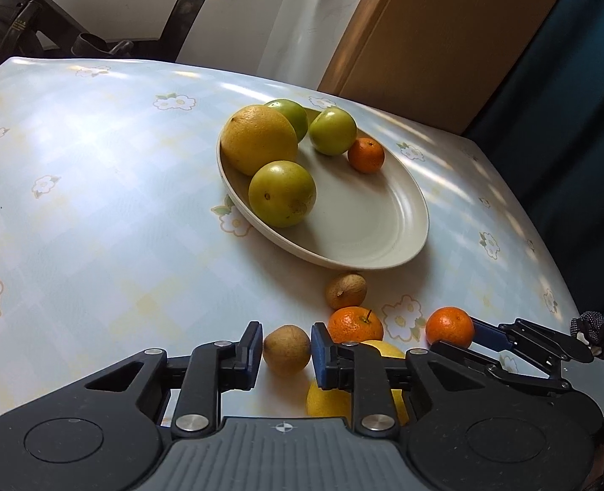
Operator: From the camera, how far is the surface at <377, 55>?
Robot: 41.9 centimetres.
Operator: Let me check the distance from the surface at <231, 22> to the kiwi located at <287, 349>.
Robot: 101.3 centimetres.
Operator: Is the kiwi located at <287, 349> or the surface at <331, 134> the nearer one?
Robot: The kiwi located at <287, 349>.
